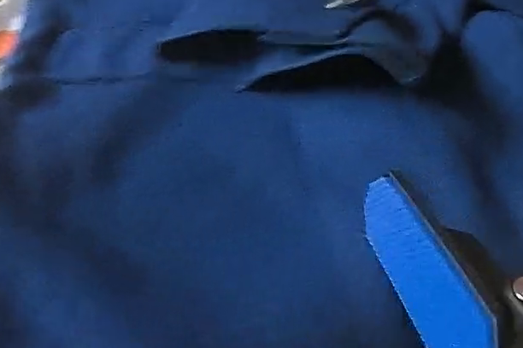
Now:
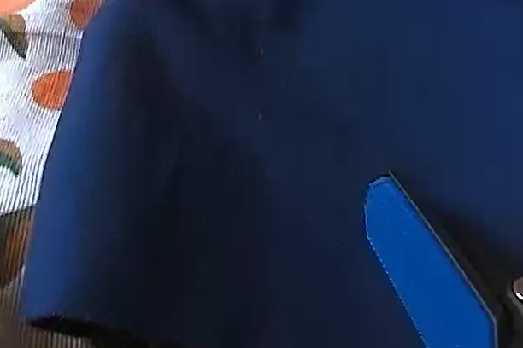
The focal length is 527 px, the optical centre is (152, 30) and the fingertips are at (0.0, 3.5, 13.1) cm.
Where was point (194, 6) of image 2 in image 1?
[14, 169]
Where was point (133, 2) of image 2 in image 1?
out of view
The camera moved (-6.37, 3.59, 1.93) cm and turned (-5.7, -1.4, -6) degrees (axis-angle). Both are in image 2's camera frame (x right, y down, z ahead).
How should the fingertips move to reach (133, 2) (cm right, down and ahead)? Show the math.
Same point in image 1: out of view, so can't triangulate
Depth by eye: about 15.6 cm
Right of the camera = (x - centre x) * depth / focal length = (133 - 152) * 15.6 / 527 = -0.6 cm
Down from the camera = (y - centre y) * depth / focal length = (2 - 30) * 15.6 / 527 = -0.8 cm
Offset = (right, down, depth) - fingertips = (-0.6, -0.8, 15.6) - (0.0, 3.5, 13.1) = (-0.6, -4.3, 2.5) cm
Between the fingers? no
